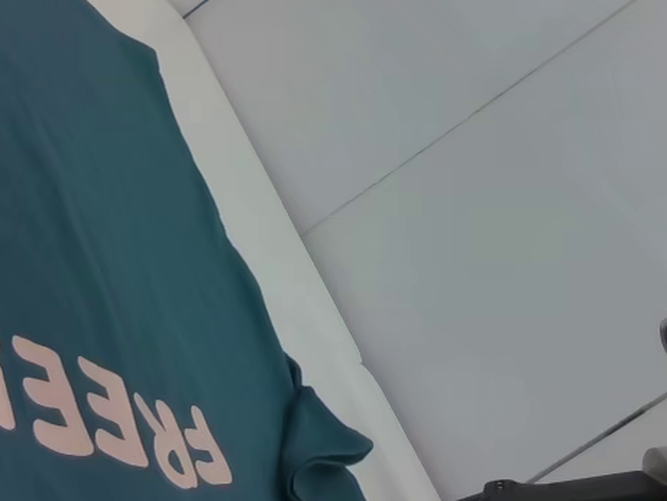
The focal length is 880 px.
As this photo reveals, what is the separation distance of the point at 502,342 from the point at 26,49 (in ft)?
1.77

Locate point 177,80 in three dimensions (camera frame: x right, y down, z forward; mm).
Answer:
(-163, -178, 930)

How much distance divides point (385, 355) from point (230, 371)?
0.41 m

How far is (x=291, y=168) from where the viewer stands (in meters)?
1.06

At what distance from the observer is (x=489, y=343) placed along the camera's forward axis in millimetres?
905

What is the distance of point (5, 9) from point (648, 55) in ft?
2.12

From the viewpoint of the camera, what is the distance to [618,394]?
33.08 inches

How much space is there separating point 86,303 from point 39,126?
5.36 inches

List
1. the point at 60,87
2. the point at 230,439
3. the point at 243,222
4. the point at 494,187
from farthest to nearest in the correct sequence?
the point at 494,187, the point at 243,222, the point at 60,87, the point at 230,439

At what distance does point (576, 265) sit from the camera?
89.2cm

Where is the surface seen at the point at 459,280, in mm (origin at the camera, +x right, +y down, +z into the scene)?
(135, 32, 939)

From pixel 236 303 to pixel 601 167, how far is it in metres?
0.46

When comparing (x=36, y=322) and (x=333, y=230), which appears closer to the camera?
(x=36, y=322)

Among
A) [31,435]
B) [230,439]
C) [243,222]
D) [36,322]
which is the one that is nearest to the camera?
[31,435]

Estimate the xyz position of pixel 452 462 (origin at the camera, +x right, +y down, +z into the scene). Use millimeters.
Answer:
(119, 213, 886)

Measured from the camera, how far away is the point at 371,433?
78.7 centimetres

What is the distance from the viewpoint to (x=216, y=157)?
887 millimetres

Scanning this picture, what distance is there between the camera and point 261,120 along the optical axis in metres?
1.10

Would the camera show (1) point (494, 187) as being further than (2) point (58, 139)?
Yes

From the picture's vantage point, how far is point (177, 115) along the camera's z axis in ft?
2.78

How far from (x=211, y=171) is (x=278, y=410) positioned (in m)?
0.31

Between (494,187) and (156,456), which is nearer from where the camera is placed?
(156,456)

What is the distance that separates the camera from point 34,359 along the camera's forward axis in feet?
1.21
